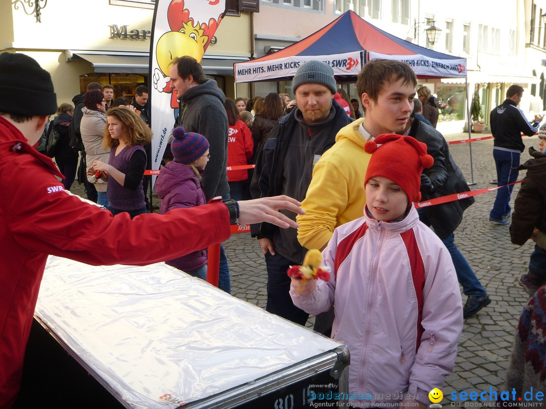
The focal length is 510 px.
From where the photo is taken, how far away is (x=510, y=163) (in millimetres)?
7840

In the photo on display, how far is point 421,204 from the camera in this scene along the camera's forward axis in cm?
394

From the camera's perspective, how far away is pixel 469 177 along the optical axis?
11.9 metres

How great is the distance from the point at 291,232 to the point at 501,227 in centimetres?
557

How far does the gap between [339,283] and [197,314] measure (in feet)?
1.96

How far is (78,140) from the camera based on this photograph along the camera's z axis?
7.77 m

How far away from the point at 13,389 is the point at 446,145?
10.3ft

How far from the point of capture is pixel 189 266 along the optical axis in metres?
3.56

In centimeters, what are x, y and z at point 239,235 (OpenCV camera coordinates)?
(-49, 46, 746)

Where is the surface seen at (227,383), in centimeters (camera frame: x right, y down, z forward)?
(-13, 51, 145)

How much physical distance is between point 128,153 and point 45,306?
2.78m

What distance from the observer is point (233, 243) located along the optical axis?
276 inches

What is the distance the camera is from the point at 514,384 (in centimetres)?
196

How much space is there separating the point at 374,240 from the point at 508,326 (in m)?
2.70

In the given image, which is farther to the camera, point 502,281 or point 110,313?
point 502,281

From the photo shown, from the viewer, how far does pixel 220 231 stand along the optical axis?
160 cm

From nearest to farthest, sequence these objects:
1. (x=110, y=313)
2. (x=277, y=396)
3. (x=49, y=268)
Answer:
(x=277, y=396)
(x=110, y=313)
(x=49, y=268)

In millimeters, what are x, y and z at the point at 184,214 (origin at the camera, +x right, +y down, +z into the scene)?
(-274, 32, 1570)

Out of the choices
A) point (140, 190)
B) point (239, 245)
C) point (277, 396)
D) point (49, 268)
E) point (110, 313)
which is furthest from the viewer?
point (239, 245)

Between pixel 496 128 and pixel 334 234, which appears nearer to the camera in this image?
pixel 334 234

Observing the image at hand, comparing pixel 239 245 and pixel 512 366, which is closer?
pixel 512 366

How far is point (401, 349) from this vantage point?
196cm

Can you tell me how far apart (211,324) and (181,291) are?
1.22 ft
